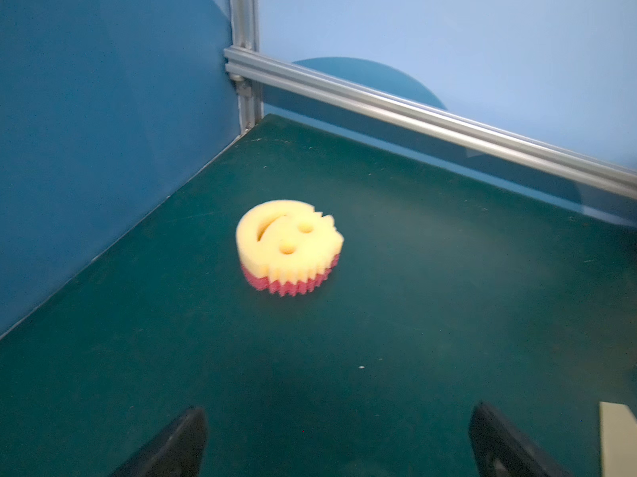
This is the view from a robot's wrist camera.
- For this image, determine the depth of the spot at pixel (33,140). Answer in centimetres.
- 23.8 cm
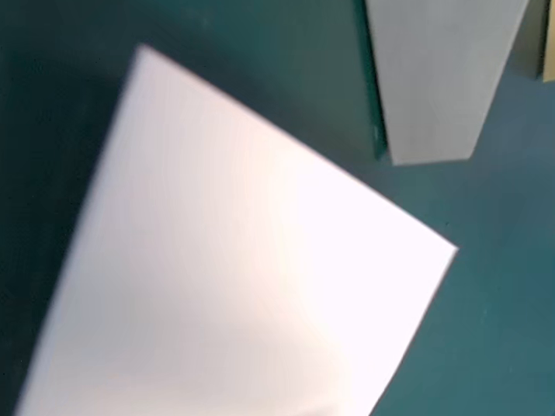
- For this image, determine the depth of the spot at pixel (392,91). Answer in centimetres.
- 10.9 cm
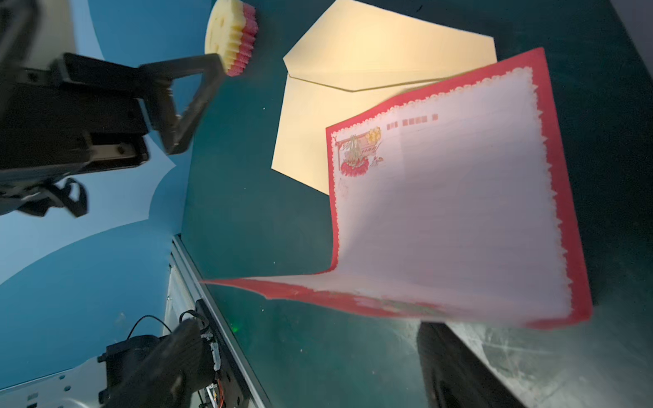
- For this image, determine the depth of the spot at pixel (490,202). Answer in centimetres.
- 17.5 cm
